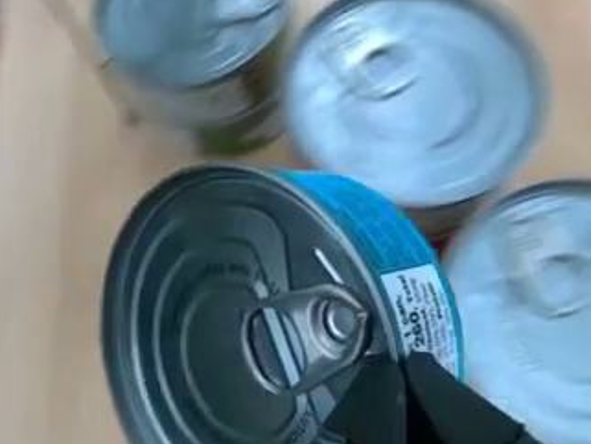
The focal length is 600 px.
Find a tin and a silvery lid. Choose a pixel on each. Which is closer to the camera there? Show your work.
Tin: at (277, 282), depth ~ 12.6 cm
Silvery lid: at (413, 89), depth ~ 20.0 cm
Depths: 12.6 < 20.0
Closer to the camera: tin
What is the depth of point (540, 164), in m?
0.287
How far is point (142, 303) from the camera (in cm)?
14.0
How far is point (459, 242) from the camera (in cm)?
17.9
